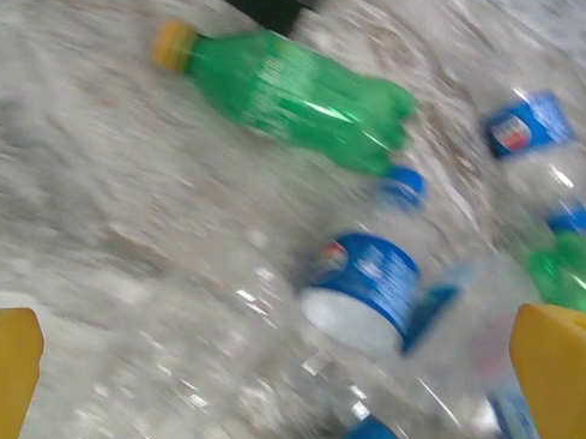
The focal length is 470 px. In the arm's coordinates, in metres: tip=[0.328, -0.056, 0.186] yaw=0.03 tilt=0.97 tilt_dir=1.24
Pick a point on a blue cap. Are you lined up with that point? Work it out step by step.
Blue cap: pixel (574, 218)
Spot straight below the gripper: (117, 359)
Offset right in the image: about 0.330 m
Offset up in the image: about 0.105 m
Image right, in the arm's axes = (cos(yaw), sin(yaw)) = (cos(0.03), sin(0.03)) = (1.000, 0.030)
Image up, in the arm's axes = (-sin(yaw), cos(yaw)) = (-0.030, 1.000)
Move = offset right * image right + offset up * image up = 0.330 * (1.000, 0.030) + 0.105 * (-0.030, 1.000) = (0.327, 0.115) m
Target = tip + move = (0.328, -0.056) + (0.327, 0.115) = (0.655, 0.059) m
Length of the move = sqrt(0.327^2 + 0.115^2) = 0.347 m
Lined up (within 0.02 m)? 0.347 >= 0.02, so no
